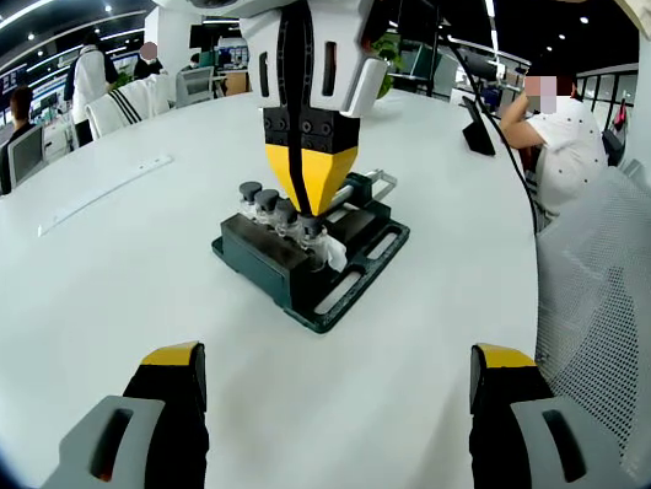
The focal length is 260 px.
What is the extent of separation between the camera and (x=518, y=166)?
0.529 m

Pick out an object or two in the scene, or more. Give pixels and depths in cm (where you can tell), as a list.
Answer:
- mesh chair [619,296]
- vise [356,269]: 22.2 cm

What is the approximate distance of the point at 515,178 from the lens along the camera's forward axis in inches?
17.77

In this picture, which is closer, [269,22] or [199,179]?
[269,22]

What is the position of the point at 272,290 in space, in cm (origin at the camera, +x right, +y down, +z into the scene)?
(-3.9, 3.4, 18.5)

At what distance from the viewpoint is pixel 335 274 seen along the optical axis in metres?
0.208

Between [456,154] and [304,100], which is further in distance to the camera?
[456,154]

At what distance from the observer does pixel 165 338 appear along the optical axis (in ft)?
0.516

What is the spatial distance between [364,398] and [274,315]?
0.087 meters

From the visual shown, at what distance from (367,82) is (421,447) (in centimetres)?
19.5

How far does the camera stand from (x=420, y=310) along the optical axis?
192mm

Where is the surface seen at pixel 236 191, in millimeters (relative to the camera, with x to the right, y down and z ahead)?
(-117, -69, 323)

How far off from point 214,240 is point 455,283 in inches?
9.05

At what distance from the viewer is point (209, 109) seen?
0.785 meters

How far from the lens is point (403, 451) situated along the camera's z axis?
110 millimetres

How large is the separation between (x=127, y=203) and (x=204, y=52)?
12.919 feet

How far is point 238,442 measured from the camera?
0.110 meters

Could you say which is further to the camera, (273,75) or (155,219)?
(155,219)
